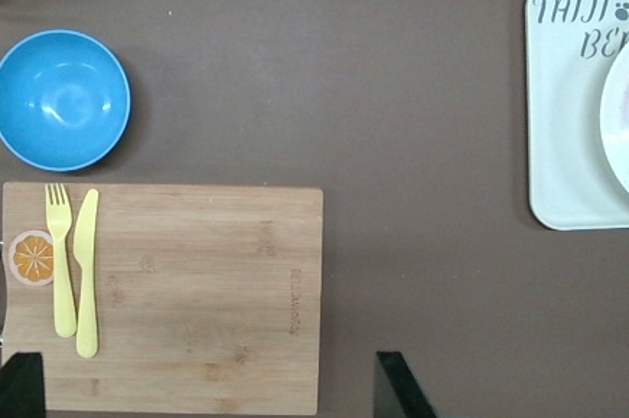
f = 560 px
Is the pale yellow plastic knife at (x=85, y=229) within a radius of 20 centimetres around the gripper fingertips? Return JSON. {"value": false}
